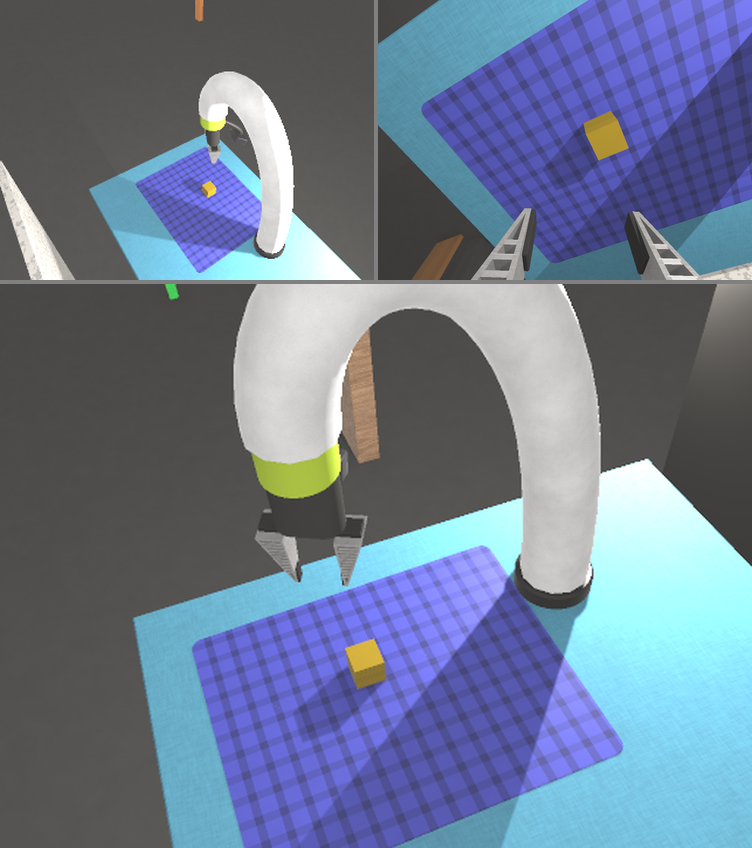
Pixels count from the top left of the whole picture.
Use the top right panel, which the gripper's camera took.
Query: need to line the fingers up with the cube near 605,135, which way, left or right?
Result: Right, judging by the image.
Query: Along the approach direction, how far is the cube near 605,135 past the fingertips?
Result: That'd be 0.107 m.
